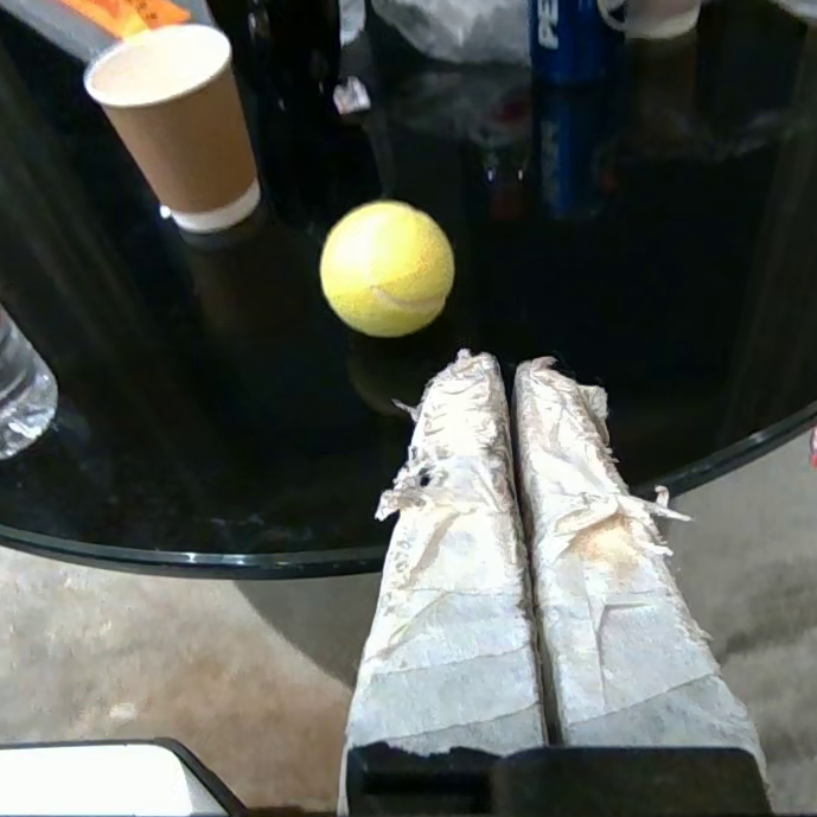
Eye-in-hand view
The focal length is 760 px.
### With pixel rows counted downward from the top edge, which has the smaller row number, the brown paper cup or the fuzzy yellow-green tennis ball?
the brown paper cup

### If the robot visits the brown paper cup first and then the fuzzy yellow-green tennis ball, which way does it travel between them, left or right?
right

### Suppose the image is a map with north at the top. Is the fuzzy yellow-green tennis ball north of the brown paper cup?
no

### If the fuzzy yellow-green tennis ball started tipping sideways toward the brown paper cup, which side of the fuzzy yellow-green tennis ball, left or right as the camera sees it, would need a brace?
left

